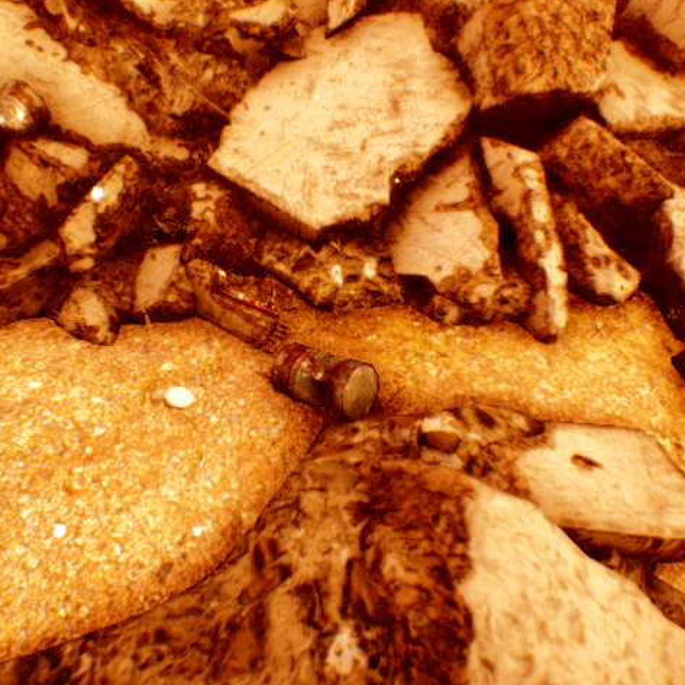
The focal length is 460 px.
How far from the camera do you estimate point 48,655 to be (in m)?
3.00

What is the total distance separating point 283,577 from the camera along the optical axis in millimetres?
3127

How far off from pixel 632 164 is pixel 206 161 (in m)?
5.19

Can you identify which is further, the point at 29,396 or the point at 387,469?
the point at 29,396

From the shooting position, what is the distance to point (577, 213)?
534cm

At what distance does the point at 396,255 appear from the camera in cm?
540

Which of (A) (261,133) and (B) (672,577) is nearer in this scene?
(B) (672,577)

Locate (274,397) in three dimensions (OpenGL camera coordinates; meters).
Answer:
(-0.70, -0.54, -4.76)

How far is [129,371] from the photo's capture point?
4.55 meters

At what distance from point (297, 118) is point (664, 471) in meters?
5.41

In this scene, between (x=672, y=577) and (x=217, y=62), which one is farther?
(x=217, y=62)

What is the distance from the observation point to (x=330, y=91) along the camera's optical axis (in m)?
5.96

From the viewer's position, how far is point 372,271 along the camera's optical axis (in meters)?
5.21

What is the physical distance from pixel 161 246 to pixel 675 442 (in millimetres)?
5479

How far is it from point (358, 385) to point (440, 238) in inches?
85.1

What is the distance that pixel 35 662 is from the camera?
2982 millimetres

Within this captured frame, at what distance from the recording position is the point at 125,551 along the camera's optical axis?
11.9 ft

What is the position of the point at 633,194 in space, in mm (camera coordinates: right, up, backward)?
(3408, 1756, -5457)

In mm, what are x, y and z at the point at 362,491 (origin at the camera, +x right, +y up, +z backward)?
(139, -1062, -3463)

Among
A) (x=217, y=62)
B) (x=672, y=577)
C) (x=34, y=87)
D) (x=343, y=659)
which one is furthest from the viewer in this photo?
(x=217, y=62)

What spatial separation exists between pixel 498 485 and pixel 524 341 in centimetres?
191

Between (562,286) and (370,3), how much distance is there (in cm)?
552

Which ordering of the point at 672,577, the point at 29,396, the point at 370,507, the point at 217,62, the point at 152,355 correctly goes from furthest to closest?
the point at 217,62, the point at 152,355, the point at 29,396, the point at 672,577, the point at 370,507
